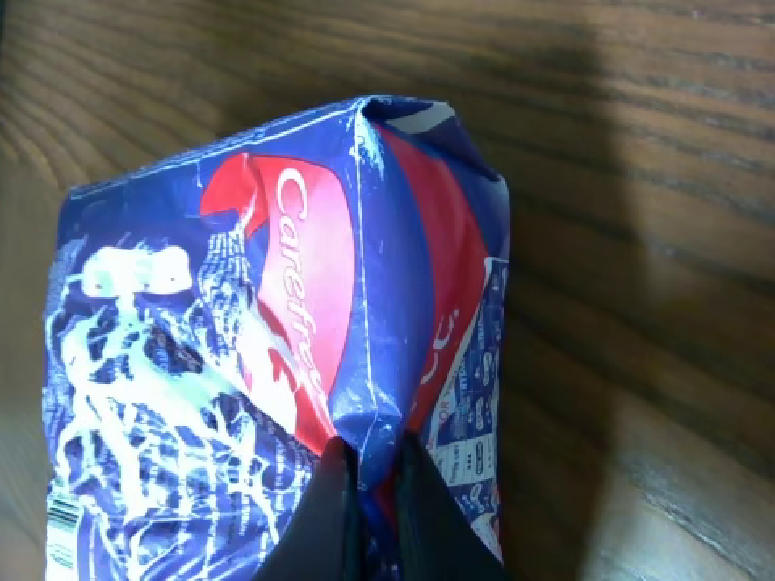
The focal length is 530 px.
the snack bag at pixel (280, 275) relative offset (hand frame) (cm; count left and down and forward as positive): [1.4, -3.5, 1.2]
